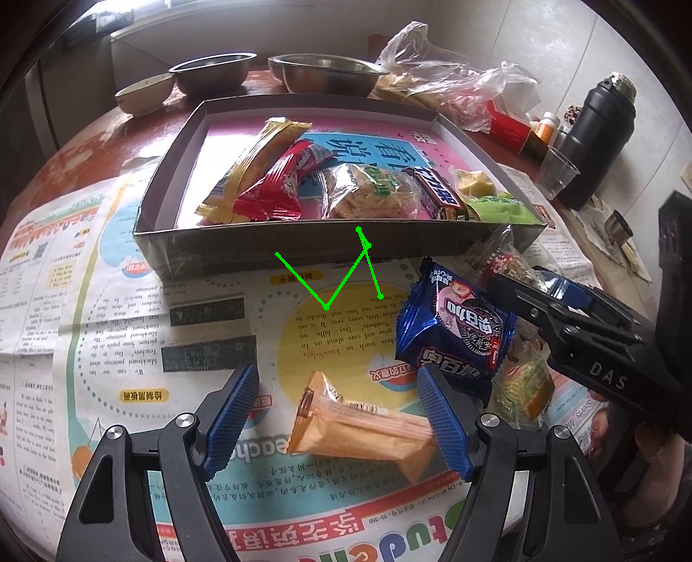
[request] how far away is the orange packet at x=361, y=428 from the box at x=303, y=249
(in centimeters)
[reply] Approx. 9.6 cm.
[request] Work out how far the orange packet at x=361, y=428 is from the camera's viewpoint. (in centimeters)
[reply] Approx. 9.7 cm.
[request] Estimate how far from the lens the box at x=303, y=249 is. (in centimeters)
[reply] Approx. 14.4 cm.
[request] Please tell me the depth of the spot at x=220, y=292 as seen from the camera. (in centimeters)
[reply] Approx. 14.1 cm.
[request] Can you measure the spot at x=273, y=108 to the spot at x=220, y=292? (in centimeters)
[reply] Approx. 23.8 cm.
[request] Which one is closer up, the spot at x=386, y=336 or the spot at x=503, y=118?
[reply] The spot at x=386, y=336.
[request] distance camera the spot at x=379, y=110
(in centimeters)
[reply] Approx. 27.7 cm.
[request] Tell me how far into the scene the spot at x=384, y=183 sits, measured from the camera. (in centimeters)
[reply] Approx. 15.3 cm.
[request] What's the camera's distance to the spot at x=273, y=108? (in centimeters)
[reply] Approx. 24.5 cm.
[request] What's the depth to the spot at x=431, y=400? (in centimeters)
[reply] Approx. 9.8 cm.
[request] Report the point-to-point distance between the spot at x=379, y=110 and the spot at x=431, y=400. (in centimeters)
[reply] Approx. 33.0 cm.
